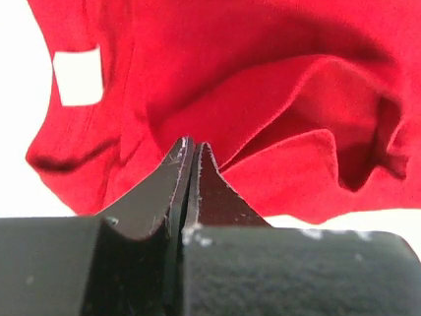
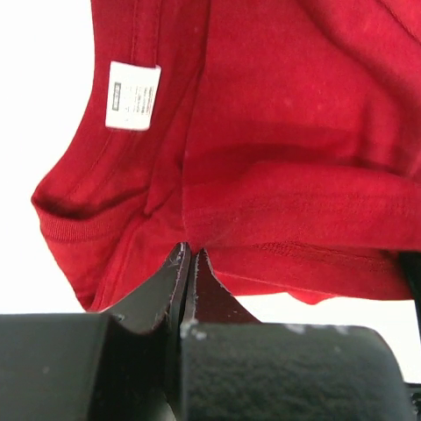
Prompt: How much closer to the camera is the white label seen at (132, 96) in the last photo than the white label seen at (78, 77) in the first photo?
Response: 0.044 m

